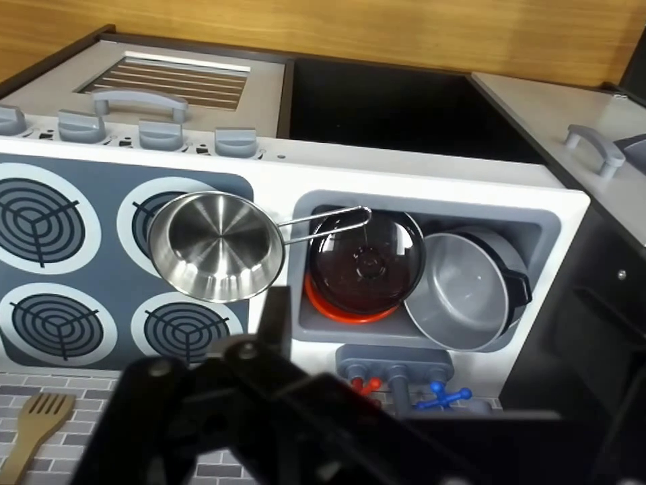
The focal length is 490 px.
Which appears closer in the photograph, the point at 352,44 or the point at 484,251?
the point at 484,251

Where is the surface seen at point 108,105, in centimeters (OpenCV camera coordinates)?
(-22.5, -14.3, 52.3)

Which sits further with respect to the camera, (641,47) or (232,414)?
(641,47)

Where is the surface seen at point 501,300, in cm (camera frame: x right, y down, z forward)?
(17.2, 5.6, 47.2)

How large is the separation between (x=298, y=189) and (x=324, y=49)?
0.523 m

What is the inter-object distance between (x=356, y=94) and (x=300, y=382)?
808mm

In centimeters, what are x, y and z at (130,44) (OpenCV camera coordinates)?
(-30.2, -31.1, 78.4)

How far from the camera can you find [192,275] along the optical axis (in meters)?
0.460

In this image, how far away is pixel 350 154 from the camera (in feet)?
1.633

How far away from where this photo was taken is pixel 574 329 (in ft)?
0.490

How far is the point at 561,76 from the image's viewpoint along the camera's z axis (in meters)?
0.904

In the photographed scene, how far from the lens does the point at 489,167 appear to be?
0.508 metres

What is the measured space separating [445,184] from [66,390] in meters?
0.452

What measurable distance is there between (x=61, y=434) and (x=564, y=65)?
0.956 meters

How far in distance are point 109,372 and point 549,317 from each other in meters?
0.479

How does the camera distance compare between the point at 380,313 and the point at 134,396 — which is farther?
the point at 380,313

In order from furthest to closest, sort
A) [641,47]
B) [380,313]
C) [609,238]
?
[641,47] > [380,313] > [609,238]

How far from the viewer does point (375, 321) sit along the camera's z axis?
0.539 m

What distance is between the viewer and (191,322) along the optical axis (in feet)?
1.705

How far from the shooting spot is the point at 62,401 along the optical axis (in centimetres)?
52.4

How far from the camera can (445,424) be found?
92 mm

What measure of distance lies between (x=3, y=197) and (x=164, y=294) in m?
0.163

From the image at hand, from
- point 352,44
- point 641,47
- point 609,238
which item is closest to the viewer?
point 609,238
